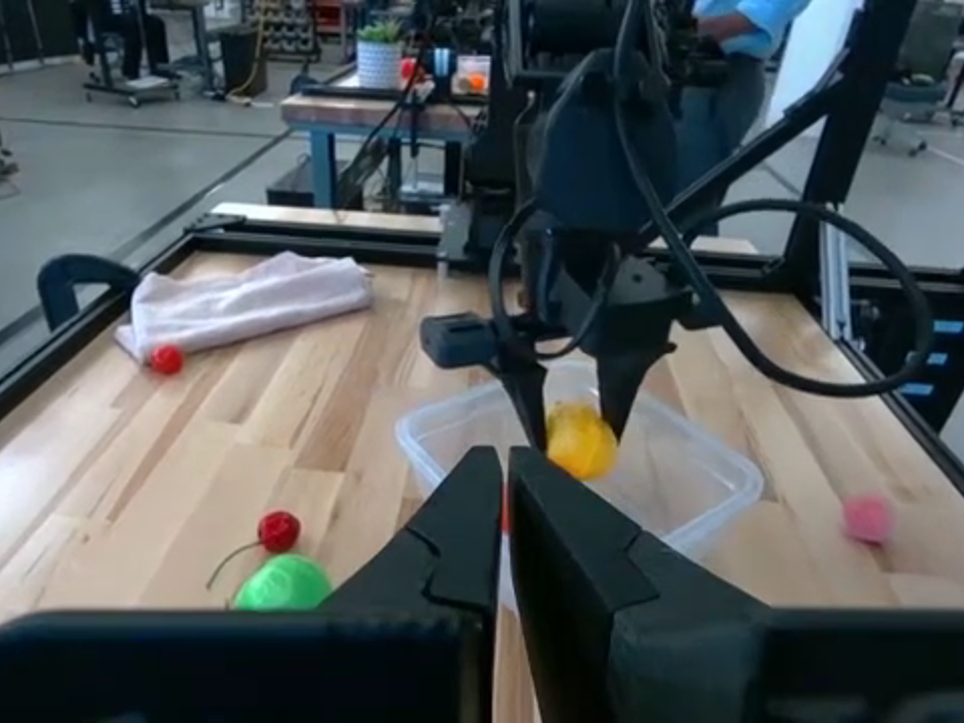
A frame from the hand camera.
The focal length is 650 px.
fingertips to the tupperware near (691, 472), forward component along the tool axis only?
Around 32.9 cm to go.
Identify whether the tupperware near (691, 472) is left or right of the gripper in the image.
right
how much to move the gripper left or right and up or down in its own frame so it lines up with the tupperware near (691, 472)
The gripper should go 16.4 cm right and 18.2 cm down.
